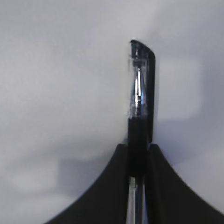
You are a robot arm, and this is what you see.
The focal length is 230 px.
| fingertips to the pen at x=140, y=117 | right 0.1 inches; up 0.8 inches; back 0.0 inches |
